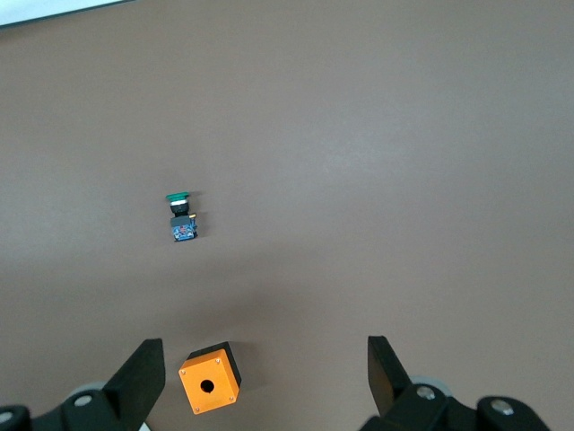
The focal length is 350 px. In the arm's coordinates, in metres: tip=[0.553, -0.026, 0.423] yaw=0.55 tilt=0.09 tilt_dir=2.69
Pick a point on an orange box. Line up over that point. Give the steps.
Orange box: pixel (210, 376)
Going straight down, the gripper lands at: (293, 241)
Offset right in the picture ≈ -0.132 m
Offset up in the picture ≈ -0.204 m
Picture right, in the arm's axes = (cos(yaw), sin(yaw)) = (cos(0.55), sin(0.55)) = (0.853, 0.523)
Picture up, in the arm's axes = (-sin(yaw), cos(yaw)) = (-0.523, 0.853)
Move = offset right × picture right + offset up × picture up = -0.132 × (0.853, 0.523) + (-0.204) × (-0.523, 0.853) = (-0.006, -0.243) m
New position = tip + move = (0.553, -0.026) + (-0.006, -0.243) = (0.547, -0.269) m
Distance to move = √((-0.006)² + (-0.243)²) = 0.243 m
Lined up before the move (within 0.02 m)? 0.243 ≥ 0.02, so no
